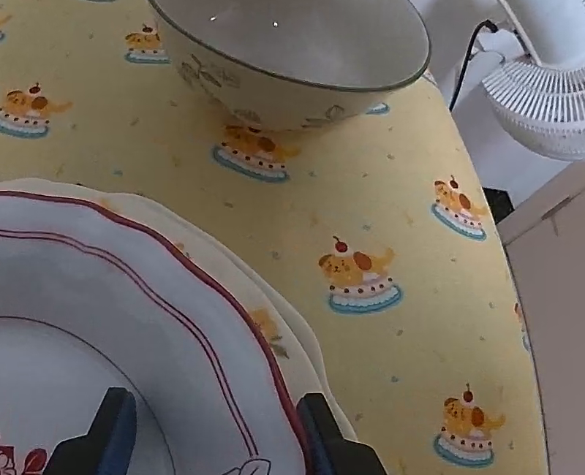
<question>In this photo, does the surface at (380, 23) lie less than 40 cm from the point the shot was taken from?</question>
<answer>yes</answer>
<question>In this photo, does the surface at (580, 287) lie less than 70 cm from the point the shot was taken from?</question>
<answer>no</answer>
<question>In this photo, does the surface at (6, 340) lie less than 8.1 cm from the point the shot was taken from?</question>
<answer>no</answer>
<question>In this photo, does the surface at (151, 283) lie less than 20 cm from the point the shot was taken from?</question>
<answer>yes</answer>
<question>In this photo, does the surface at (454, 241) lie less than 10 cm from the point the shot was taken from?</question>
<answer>no</answer>
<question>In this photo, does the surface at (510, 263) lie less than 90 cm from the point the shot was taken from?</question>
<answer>no</answer>
